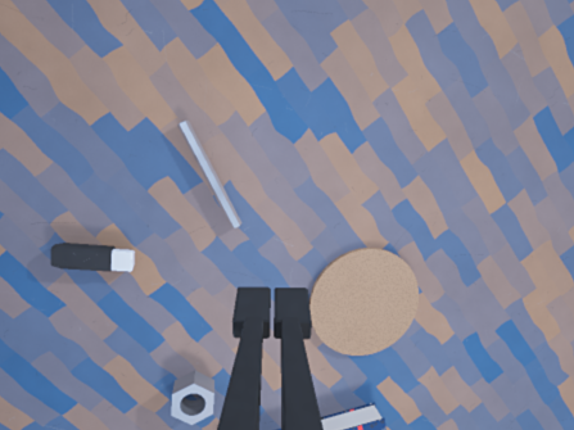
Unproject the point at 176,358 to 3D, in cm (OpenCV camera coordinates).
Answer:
(-9.0, 11.7, 27.8)

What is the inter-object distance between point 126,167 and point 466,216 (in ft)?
0.90

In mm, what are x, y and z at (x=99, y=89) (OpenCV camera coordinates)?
(-126, -84, 230)

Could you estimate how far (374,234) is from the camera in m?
0.29

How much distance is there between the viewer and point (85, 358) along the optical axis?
26.3 cm

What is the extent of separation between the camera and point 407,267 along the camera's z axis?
299mm

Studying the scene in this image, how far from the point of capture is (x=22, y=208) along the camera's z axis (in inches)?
9.23

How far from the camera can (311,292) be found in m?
0.29

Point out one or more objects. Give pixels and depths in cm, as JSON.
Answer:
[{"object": "nut", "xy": [193, 407], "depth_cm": 28.1}, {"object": "coaster", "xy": [364, 301], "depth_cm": 29.7}, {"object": "plug", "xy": [91, 257], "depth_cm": 23.8}]

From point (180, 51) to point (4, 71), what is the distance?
0.367 ft

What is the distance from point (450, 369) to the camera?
13.16 inches

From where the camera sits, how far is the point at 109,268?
9.54 inches

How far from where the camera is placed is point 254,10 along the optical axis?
241 mm
